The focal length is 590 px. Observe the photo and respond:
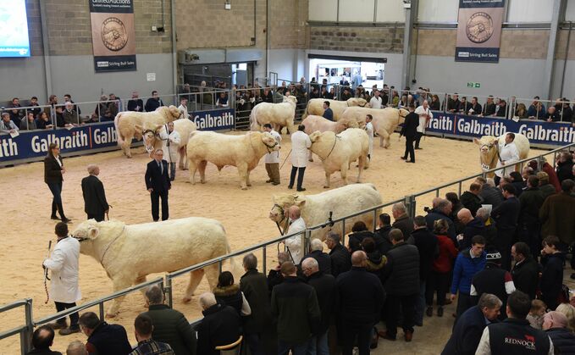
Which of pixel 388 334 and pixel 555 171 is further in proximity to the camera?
pixel 555 171

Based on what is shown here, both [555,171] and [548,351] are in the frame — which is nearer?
[548,351]

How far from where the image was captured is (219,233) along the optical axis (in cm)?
772

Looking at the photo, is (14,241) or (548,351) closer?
(548,351)

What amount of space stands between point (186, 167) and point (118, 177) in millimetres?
1907

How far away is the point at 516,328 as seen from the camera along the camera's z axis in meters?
4.61

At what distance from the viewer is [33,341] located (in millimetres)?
4324

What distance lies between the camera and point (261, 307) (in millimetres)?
5762

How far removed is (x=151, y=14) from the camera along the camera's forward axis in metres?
21.7

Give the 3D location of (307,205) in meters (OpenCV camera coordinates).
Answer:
(0.31, 0.43, 9.05)

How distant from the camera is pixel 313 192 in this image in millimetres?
13953

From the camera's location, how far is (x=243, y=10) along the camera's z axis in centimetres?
2495

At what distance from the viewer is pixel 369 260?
6418 millimetres

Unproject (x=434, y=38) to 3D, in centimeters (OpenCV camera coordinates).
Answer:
(598, -564, 2394)

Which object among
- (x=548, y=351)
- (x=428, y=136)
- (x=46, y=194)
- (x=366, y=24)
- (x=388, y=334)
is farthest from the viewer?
(x=366, y=24)

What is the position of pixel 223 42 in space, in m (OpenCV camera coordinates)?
(-2.65, -5.61, 24.56)

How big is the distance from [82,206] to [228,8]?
1403 centimetres

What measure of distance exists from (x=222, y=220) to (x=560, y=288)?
6.67 metres

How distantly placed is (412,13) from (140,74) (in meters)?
11.3

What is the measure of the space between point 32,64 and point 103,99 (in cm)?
239

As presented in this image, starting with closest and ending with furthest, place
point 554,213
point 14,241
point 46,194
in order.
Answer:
point 554,213 < point 14,241 < point 46,194

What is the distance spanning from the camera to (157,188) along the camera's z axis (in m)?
11.0

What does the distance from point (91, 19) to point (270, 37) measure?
8.81 m
